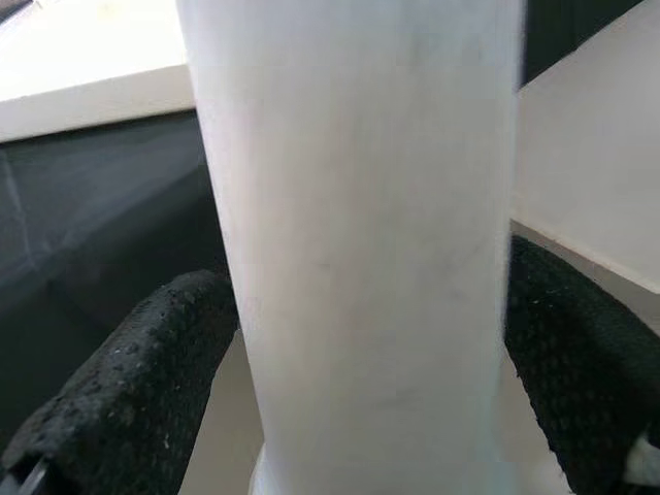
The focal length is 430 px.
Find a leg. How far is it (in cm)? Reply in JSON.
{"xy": [361, 259], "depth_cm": 5.8}
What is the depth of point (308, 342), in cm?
6.5
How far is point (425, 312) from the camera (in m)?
0.062
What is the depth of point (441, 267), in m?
0.061
